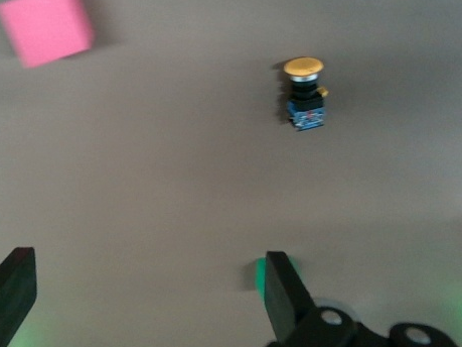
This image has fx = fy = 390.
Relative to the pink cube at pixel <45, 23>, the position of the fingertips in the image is lower.
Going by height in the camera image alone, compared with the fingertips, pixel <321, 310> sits lower.
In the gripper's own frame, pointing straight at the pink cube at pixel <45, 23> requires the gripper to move up.
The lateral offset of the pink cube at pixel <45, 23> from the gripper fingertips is 10.2cm to the left.
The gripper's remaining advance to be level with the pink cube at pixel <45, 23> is 18.4cm.
